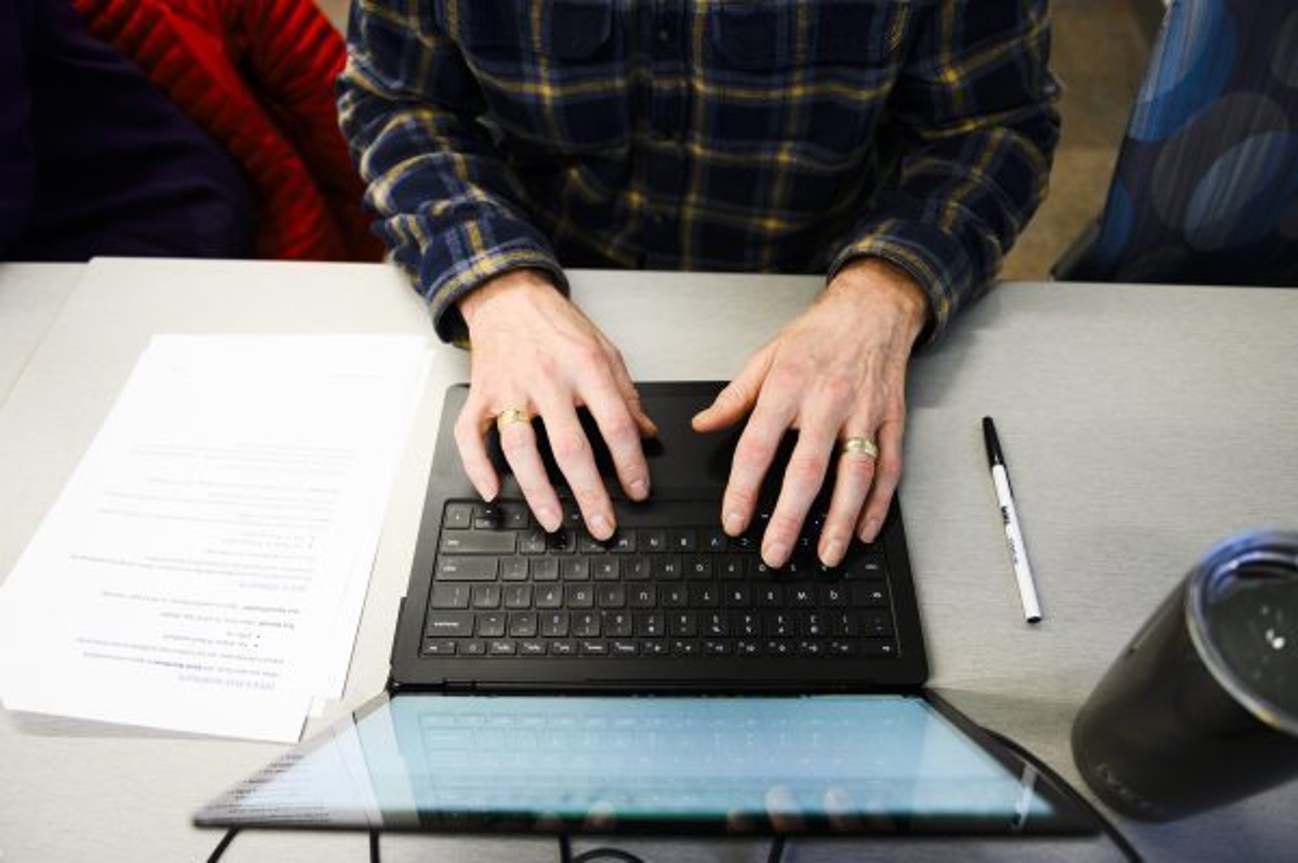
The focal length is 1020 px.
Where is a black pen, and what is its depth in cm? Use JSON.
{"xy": [1011, 522], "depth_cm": 57.1}
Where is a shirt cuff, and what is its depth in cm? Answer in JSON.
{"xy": [474, 277], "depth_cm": 65.1}
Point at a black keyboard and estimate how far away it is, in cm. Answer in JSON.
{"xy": [647, 591], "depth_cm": 54.5}
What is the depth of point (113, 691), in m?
0.53
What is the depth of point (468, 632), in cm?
53.3
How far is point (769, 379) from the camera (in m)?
0.59
